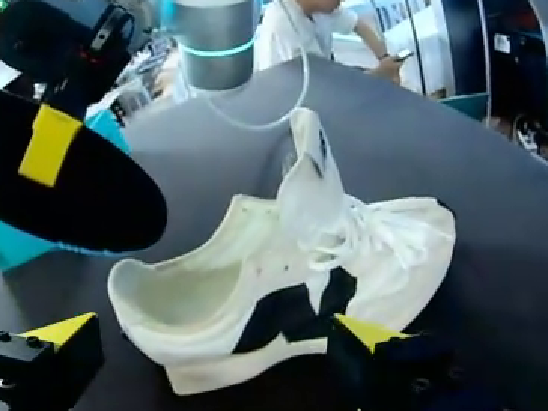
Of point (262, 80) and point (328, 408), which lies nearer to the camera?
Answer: point (328, 408)
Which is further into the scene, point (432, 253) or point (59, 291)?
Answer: point (59, 291)
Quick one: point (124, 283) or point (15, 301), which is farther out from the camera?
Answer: point (15, 301)
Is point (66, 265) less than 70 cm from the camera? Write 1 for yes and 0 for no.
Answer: 1
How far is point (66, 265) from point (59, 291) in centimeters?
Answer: 6.0 cm
